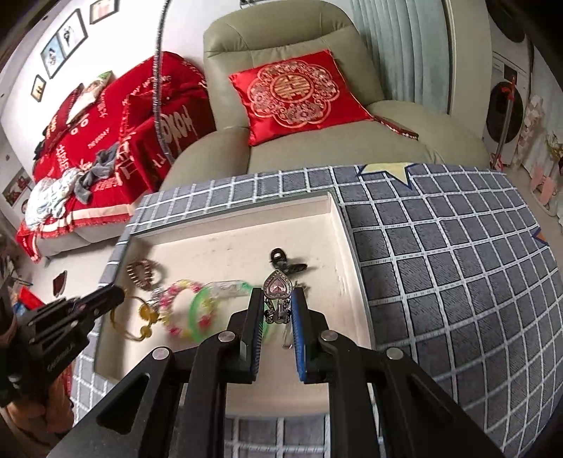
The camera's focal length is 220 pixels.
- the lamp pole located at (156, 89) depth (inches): 17.7
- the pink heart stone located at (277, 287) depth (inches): 5.1
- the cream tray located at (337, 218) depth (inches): 8.6
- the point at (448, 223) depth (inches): 8.1
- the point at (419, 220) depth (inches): 8.7
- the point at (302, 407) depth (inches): 5.4
